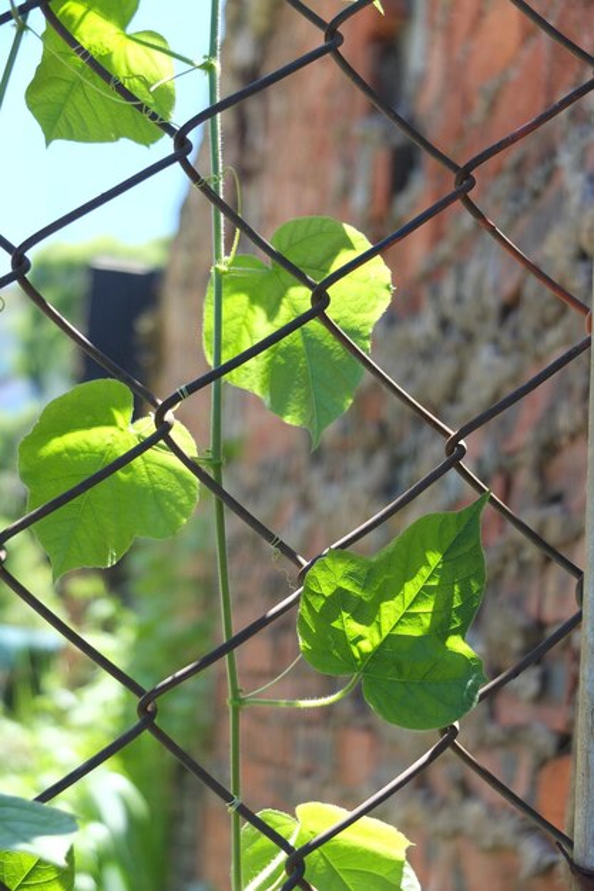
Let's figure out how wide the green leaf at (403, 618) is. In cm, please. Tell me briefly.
From the image, the width of the green leaf at (403, 618) is estimated at 5.9 cm.
